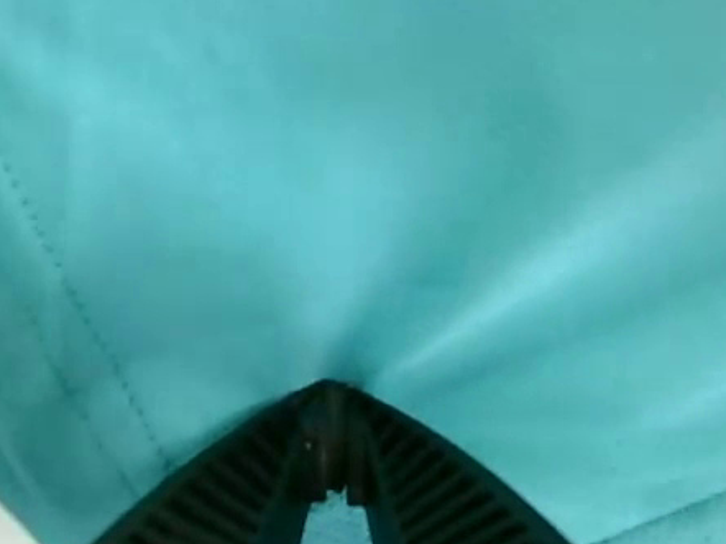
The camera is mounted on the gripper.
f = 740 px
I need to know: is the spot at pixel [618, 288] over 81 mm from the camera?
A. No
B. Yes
B.

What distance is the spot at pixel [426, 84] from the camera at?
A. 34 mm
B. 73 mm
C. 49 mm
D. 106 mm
D.

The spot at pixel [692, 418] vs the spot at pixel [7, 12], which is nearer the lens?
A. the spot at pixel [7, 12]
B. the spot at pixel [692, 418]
A.

